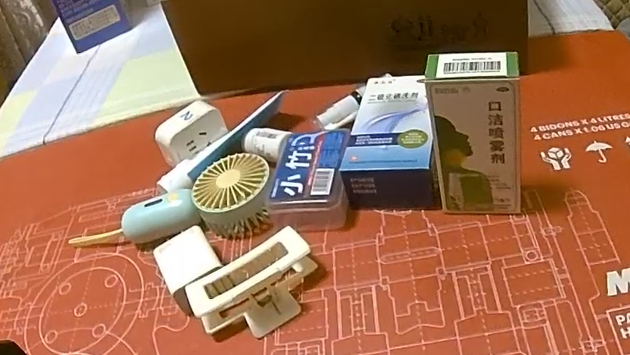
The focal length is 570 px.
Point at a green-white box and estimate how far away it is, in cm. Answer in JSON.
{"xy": [472, 86], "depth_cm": 31.5}
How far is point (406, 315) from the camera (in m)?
0.352
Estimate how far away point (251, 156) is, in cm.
42.9
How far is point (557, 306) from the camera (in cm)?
33.7
